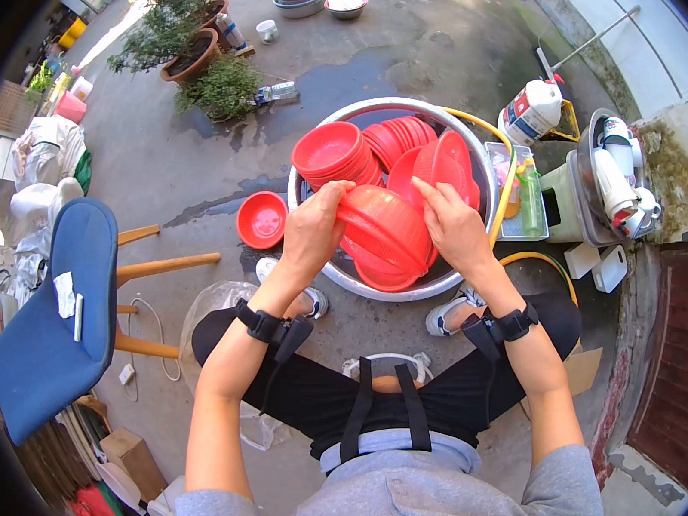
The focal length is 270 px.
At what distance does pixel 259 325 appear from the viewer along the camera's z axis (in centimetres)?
30.7

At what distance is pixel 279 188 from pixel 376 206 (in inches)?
22.16

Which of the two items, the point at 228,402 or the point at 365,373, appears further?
the point at 365,373

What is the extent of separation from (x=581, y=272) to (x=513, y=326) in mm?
752

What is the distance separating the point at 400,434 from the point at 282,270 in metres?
0.327

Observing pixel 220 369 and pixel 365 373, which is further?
pixel 365 373

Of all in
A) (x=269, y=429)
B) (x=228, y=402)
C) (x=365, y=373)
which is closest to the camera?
(x=228, y=402)

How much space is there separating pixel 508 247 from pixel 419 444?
0.636 m

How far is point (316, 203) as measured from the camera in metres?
0.310

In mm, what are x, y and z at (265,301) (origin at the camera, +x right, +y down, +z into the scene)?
(-98, 53, 316)

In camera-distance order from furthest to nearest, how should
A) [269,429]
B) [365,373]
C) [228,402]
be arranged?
[269,429]
[365,373]
[228,402]

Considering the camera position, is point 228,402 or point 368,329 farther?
point 368,329

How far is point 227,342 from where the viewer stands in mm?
303

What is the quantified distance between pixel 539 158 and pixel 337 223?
0.891 meters

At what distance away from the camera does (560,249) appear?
0.691m

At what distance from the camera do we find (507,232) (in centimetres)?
66.7

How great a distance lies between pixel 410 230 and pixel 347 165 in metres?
0.304

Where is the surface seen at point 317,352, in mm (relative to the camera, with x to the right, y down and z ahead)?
(-87, 296, 793)

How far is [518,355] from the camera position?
0.273 meters

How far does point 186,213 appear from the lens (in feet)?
2.810

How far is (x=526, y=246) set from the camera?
0.699m

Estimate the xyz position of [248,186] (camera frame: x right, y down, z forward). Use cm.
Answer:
(-32.1, -23.8, 82.6)

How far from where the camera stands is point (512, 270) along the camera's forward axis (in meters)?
0.735
